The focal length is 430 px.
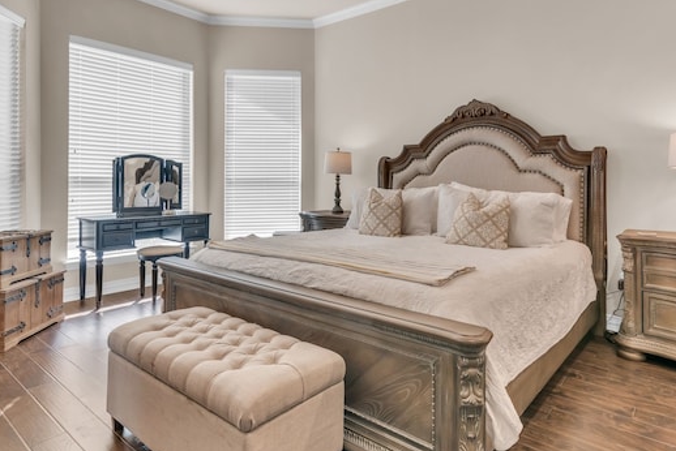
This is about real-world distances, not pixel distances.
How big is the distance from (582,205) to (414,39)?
7.55 ft

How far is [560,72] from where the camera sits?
10.9 ft

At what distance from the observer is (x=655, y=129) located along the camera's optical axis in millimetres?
2916

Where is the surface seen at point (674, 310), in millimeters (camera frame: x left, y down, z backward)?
(-2071, 527, -2543)

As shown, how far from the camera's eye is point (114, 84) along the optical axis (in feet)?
14.7

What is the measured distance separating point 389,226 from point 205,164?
9.12 ft

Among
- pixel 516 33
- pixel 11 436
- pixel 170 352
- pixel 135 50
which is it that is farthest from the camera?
pixel 135 50

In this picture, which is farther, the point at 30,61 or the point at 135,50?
the point at 135,50

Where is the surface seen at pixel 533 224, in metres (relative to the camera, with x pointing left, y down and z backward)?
(-1.35, 0.00, -2.89)

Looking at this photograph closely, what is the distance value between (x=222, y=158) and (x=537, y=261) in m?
3.91

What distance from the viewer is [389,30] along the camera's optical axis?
4446 mm

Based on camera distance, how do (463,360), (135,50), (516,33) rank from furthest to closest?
(135,50), (516,33), (463,360)

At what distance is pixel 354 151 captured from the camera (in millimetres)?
4879

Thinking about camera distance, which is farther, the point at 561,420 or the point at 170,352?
the point at 561,420

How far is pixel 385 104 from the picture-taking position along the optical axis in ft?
14.9

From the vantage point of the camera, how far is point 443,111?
13.4ft

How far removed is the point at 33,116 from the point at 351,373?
12.4ft

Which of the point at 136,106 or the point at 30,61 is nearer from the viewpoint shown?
the point at 30,61

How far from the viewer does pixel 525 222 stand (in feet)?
9.53

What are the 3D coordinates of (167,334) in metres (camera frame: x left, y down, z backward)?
(0.72, 0.46, -1.89)

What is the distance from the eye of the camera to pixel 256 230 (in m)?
5.31

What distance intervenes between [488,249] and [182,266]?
190cm

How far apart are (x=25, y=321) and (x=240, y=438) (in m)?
2.68
